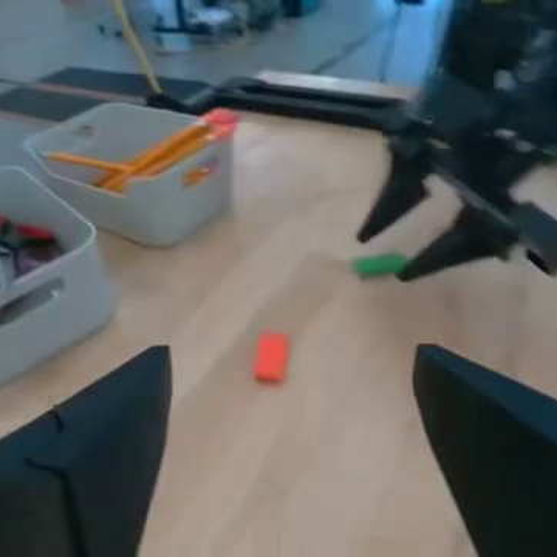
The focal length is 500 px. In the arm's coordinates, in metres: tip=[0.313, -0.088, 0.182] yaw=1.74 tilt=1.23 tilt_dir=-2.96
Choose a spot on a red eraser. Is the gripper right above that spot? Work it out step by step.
Red eraser: at (273, 356)
Where the gripper would land: below the picture
Gap right in the picture ≈ -0.001 m
Gap up in the picture ≈ 0.178 m
Picture right, in the arm's axes = (cos(yaw), sin(yaw)) = (cos(1.74), sin(1.74)) = (-0.168, 0.986)
Picture up, in the arm's axes = (-sin(yaw), cos(yaw)) = (-0.986, -0.168)
Move = gap right × picture right + gap up × picture up = -0.001 × (-0.168, 0.986) + 0.178 × (-0.986, -0.168) = (-0.175, -0.031) m
New position = tip + move = (0.313, -0.088) + (-0.175, -0.031) = (0.138, -0.119) m
Distance to move = √((-0.175)² + (-0.031)²) = 0.178 m
Lined up (within 0.02 m)? 0.178 ≥ 0.02, so no
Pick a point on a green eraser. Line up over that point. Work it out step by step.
Green eraser: at (381, 263)
Where the gripper would land: below the picture
Gap right in the picture ≈ 0.098 m
Gap up in the picture ≈ 0.283 m
Picture right, in the arm's axes = (cos(yaw), sin(yaw)) = (cos(1.74), sin(1.74)) = (-0.168, 0.986)
Picture up, in the arm's axes = (-sin(yaw), cos(yaw)) = (-0.986, -0.168)
Move = gap right × picture right + gap up × picture up = 0.098 × (-0.168, 0.986) + 0.283 × (-0.986, -0.168) = (-0.296, 0.049) m
New position = tip + move = (0.313, -0.088) + (-0.296, 0.049) = (0.017, -0.039) m
Distance to move = √((-0.296)² + 0.049²) = 0.300 m
Lined up before the move (within 0.02 m)? 0.300 ≥ 0.02, so no
